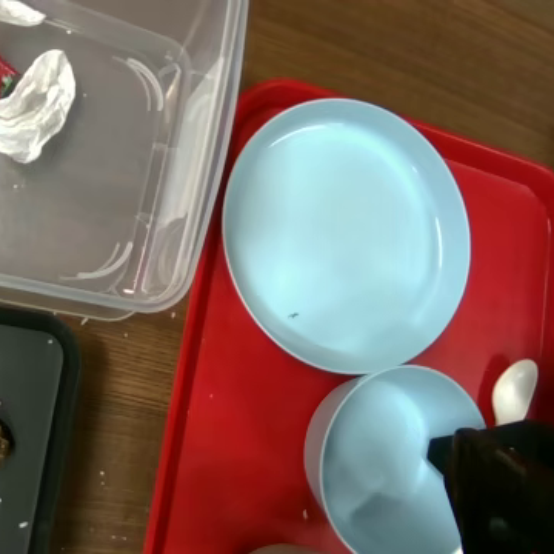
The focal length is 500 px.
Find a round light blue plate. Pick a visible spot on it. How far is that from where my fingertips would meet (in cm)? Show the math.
Where the fingertips would meet: at (203, 455), depth ≈ 9.5 cm
Round light blue plate: at (347, 233), depth ≈ 35.0 cm
Ahead = object depth - fingertip depth = 35.0 - 9.5 = 25.5 cm
Right of the fingertips ≈ 9.8 cm
Down from the fingertips ≈ -6.6 cm
Straight-line distance = √(ahead² + right² + down²) = √(25.5² + 9.8² + (-6.6)²) = 28.1 cm
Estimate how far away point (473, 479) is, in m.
0.087
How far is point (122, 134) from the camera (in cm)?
31.6
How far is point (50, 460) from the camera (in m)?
0.285
